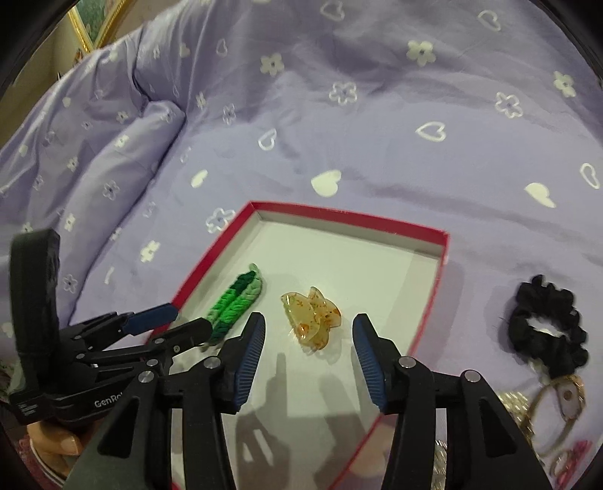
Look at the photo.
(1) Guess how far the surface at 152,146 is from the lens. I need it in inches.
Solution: 17.6 inches
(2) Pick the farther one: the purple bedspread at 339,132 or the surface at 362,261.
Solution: the purple bedspread at 339,132
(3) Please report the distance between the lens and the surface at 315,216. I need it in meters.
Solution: 0.216 meters
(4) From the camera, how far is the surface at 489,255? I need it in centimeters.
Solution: 14.0 centimeters
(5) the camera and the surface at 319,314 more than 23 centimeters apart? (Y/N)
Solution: N
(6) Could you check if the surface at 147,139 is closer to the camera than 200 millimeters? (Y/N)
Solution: N
